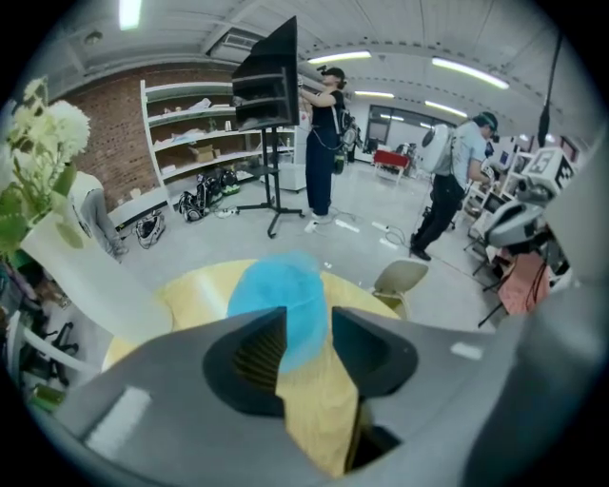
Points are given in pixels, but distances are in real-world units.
[request] How much distance lies between point (x=389, y=184) and point (x=407, y=147), point to point?
[reply] 1.24 metres
[request] What's the camera's distance to the wad seen at (x=278, y=297)?
[reply] 0.16 metres
[request] Where along the depth axis is point (x=357, y=261), counting from the camera?
[reply] 1.28 metres
[request] Which is farther out, point (x=389, y=184) or point (x=217, y=151)?
[reply] Point (x=389, y=184)
[request] distance camera point (x=248, y=182)
[reply] 2.77 metres
[request] Find the depth of point (x=298, y=138).
[reply] 3.22 metres
[request] what is distance between the wad seen at (x=278, y=297) and point (x=325, y=114)
[reply] 1.58 metres
